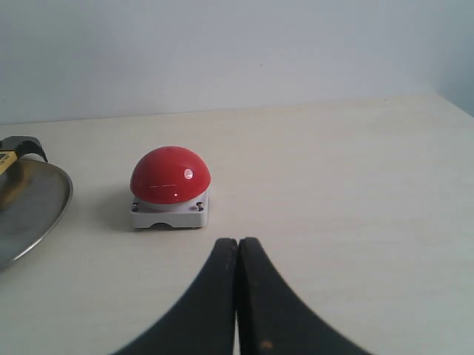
width of the red button at column 172, row 175 in scene	8.4 cm
depth to the red button at column 172, row 175	38.2 cm
